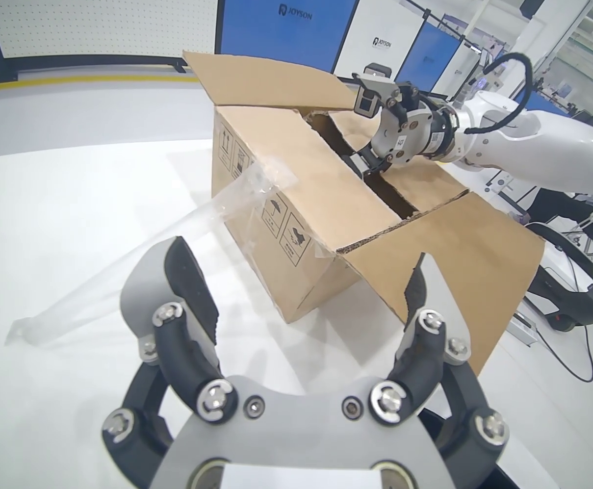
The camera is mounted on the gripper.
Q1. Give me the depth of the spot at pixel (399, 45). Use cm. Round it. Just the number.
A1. 295

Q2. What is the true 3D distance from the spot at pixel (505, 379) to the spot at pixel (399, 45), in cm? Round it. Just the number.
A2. 387

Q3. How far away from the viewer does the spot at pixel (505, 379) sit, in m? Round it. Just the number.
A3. 1.04

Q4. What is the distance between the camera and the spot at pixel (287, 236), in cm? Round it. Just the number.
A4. 23

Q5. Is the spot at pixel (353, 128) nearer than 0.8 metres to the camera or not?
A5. yes

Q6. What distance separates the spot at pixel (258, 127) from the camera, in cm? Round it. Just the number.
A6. 27

